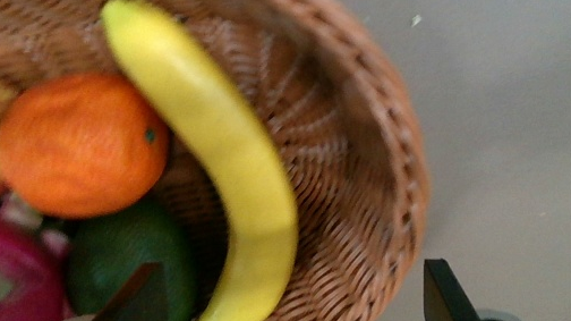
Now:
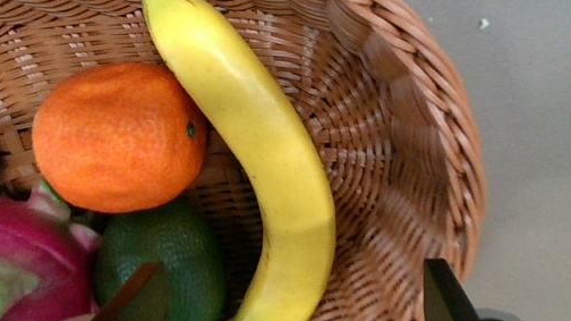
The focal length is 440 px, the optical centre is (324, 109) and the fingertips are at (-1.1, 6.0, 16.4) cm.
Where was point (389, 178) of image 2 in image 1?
[346, 172]
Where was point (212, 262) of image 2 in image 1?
[182, 260]
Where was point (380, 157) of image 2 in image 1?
[337, 152]
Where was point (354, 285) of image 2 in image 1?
[317, 273]
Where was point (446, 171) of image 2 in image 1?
[392, 166]
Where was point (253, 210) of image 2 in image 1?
[219, 208]
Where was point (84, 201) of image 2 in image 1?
[49, 208]
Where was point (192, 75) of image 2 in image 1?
[148, 84]
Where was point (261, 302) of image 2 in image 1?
[229, 296]
